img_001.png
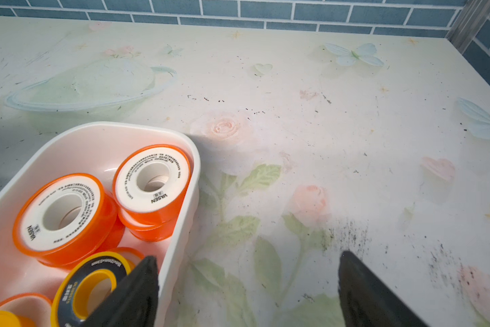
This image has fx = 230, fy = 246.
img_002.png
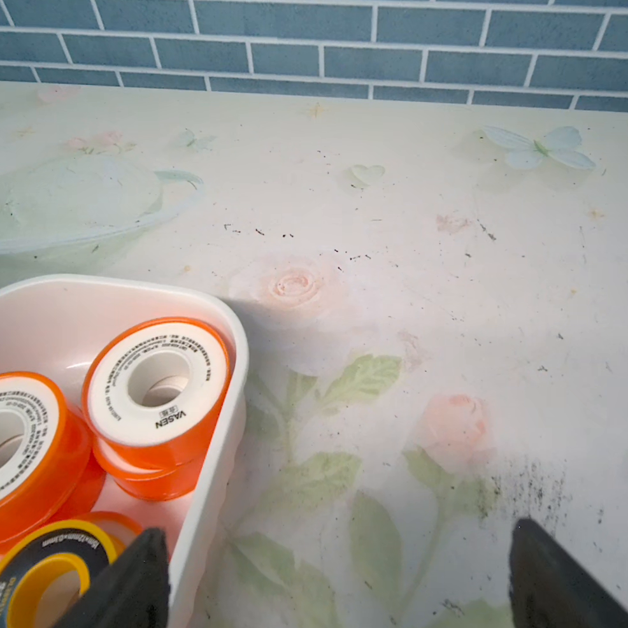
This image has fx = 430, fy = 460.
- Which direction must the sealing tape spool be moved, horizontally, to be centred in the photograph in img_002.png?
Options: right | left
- right
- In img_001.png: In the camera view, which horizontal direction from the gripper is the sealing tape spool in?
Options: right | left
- left
